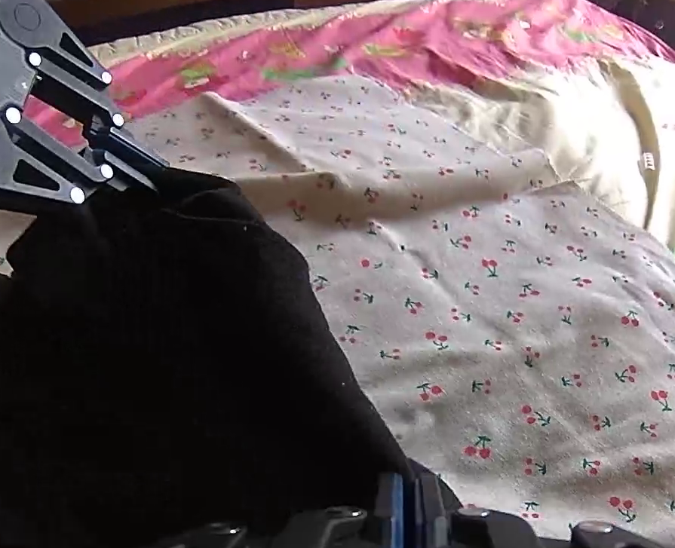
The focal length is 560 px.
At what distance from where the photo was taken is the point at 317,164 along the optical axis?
0.454 meters

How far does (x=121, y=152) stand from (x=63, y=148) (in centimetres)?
5.1

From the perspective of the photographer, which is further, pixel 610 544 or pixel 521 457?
pixel 521 457

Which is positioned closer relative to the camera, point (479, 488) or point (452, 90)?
point (479, 488)

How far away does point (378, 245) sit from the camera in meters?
0.408

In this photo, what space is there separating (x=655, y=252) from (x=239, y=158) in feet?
1.156

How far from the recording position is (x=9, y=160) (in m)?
0.226

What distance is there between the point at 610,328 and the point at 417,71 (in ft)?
1.440

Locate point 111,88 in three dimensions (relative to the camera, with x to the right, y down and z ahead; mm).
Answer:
(-276, -230, 624)

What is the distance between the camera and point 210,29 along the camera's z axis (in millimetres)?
808

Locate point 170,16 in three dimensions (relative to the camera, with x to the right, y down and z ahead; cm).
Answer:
(-37.6, -57.4, 111.7)

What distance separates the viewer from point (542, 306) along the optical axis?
1.184 ft

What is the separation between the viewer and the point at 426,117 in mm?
559

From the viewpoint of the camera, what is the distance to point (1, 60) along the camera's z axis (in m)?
0.235

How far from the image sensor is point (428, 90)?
62.1cm

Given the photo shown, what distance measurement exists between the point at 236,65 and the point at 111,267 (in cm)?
50.9

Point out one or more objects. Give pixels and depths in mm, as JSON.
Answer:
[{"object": "bed", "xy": [563, 313], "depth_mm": 355}]

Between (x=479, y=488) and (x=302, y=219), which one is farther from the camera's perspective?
(x=302, y=219)
